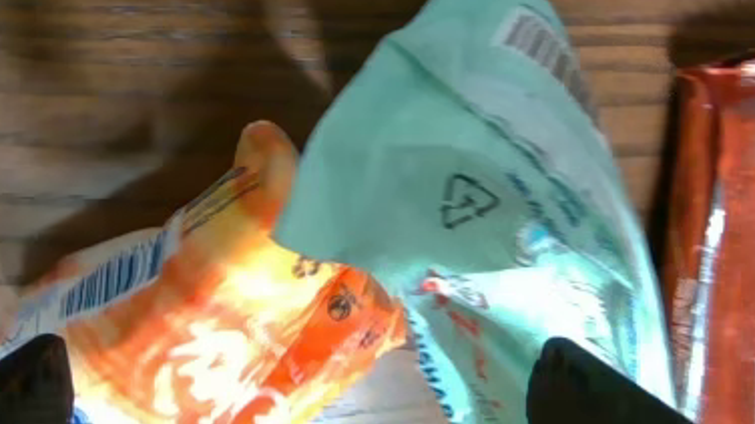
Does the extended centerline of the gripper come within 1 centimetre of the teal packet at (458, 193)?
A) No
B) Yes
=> A)
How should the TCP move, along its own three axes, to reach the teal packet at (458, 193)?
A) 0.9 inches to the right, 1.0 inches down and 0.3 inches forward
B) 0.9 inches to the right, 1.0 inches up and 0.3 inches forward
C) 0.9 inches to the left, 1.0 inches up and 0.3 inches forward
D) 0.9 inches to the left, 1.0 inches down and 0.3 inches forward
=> B)
